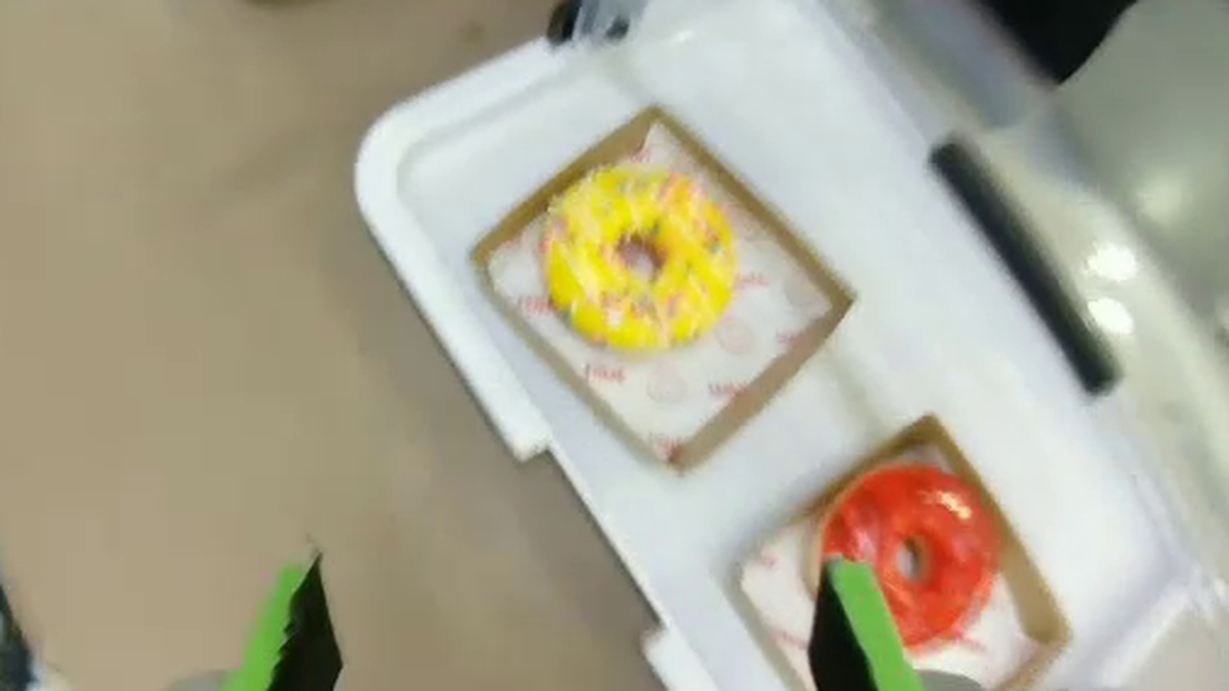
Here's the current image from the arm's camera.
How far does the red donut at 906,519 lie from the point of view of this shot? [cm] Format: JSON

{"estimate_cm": 38.0}

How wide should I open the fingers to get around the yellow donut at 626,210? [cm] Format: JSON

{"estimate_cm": 9.2}

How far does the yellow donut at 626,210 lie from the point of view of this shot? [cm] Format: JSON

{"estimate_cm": 41.1}

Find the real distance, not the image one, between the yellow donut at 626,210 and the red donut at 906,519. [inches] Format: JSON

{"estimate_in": 7.7}

